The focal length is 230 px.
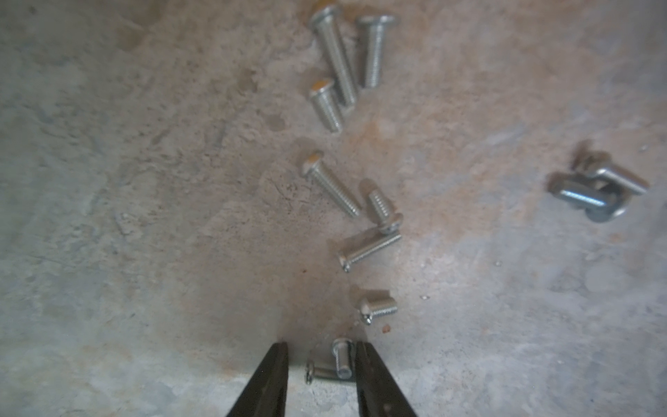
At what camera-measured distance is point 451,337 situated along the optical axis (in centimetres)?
8.9

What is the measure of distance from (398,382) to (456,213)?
0.068m

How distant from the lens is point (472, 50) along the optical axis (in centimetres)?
6.1

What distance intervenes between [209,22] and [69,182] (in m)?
0.064

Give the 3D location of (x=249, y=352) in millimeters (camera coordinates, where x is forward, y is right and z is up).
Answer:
(90, -30, -49)

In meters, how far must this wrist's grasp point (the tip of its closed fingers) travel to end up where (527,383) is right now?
0.084

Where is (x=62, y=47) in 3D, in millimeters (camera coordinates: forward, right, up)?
(62, -71, 43)

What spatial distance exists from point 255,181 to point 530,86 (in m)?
0.081

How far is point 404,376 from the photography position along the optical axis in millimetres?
93

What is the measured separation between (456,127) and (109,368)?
0.504 feet

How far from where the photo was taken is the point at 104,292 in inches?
3.36

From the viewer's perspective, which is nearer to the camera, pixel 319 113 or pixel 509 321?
pixel 319 113

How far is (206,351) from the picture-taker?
0.299 ft

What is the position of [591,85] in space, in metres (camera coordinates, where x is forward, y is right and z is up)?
(0.063, 0.071, 0.033)

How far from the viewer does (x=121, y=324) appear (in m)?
0.089

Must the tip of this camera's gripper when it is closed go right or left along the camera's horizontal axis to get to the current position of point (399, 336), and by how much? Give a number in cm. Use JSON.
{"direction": "right", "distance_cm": 2.7}

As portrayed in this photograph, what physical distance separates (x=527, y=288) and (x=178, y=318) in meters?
0.127

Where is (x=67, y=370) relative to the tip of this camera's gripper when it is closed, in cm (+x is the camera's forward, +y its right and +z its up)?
(0.1, -10.8, -0.9)

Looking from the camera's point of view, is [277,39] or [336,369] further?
[336,369]

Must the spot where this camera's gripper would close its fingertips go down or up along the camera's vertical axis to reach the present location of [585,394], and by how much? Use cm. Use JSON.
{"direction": "down", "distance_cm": 1.9}

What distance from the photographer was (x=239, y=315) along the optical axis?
0.086 metres

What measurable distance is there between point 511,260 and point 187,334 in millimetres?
120

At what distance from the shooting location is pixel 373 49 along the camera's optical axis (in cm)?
6.0

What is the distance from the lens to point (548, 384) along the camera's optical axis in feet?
0.314
